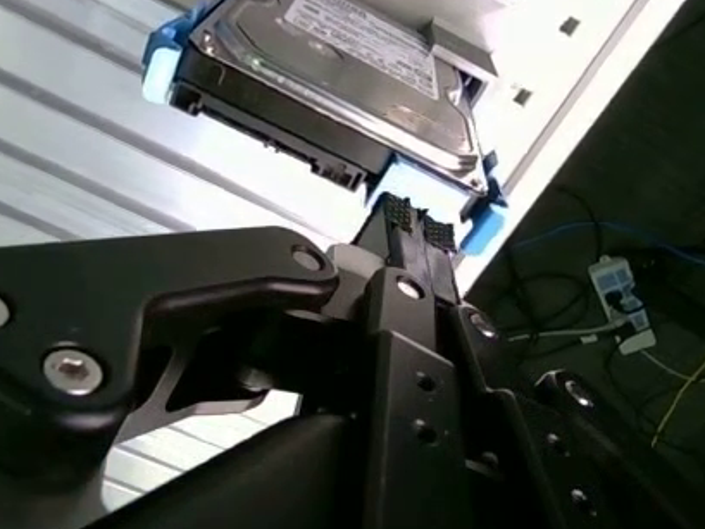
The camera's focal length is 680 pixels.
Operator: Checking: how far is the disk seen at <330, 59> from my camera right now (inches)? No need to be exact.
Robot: Approximately 9 inches.
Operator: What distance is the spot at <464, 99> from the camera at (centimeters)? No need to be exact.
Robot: The camera is 29 centimeters from the spot at <464, 99>.
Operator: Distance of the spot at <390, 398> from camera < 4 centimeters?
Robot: no
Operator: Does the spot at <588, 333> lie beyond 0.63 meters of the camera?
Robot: yes
